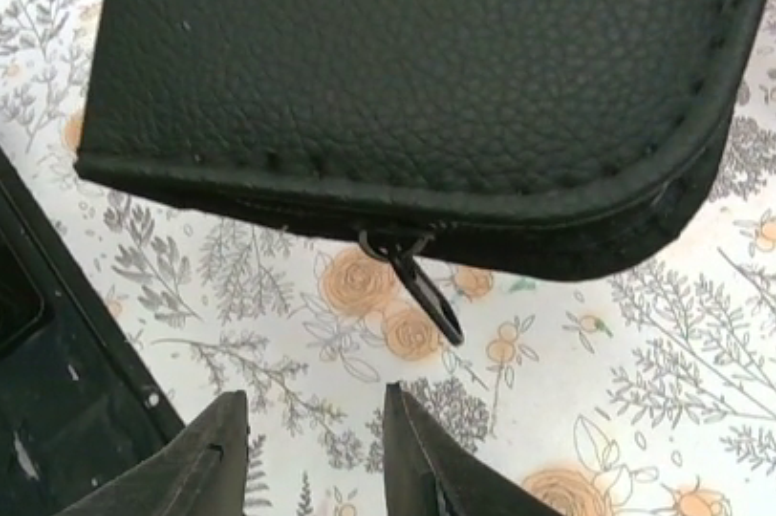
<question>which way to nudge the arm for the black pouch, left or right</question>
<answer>Right</answer>
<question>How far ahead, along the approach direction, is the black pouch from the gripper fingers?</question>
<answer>0.005 m</answer>
